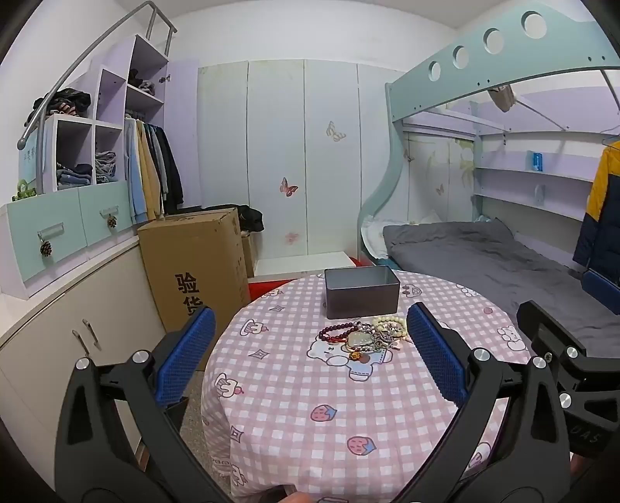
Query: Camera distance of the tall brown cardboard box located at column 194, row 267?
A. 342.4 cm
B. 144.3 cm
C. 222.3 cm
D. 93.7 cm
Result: D
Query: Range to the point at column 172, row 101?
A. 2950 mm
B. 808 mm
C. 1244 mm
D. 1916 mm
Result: C
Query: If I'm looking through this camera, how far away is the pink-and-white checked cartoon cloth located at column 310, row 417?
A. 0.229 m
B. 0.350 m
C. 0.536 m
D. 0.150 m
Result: A
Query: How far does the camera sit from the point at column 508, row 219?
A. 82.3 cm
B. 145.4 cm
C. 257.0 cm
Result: B
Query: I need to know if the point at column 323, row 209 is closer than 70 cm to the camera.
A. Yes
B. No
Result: B
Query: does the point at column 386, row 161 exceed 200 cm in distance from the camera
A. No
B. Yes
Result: A
